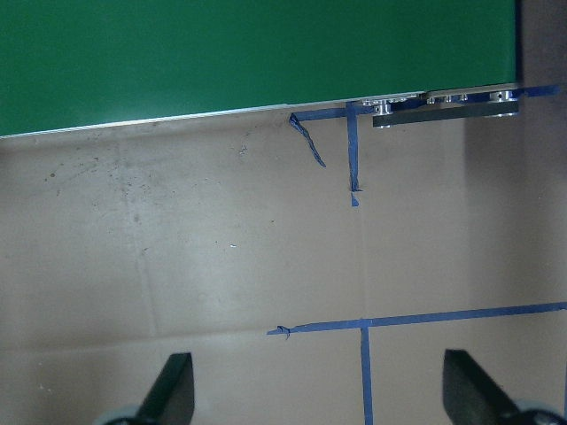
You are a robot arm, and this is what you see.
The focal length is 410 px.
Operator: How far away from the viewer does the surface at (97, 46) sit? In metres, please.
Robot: 0.358 metres, roughly.
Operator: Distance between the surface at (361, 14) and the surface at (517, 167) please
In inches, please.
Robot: ~9.4 inches
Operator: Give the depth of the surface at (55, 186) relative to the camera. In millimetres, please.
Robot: Estimated at 455 millimetres.
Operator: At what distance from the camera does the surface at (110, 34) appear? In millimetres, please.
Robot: Around 356 millimetres.
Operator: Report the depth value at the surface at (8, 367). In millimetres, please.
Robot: I'd estimate 501 millimetres.
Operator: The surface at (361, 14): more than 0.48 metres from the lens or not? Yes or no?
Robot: No
